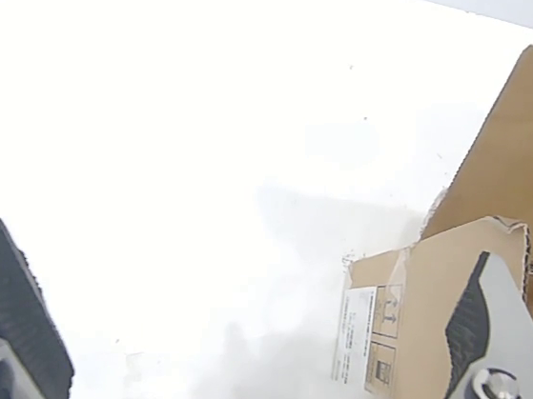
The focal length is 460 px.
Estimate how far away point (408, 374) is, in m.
0.23
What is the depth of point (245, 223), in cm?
42.3
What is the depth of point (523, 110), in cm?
20.1
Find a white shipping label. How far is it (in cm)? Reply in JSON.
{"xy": [350, 366], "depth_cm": 37.7}
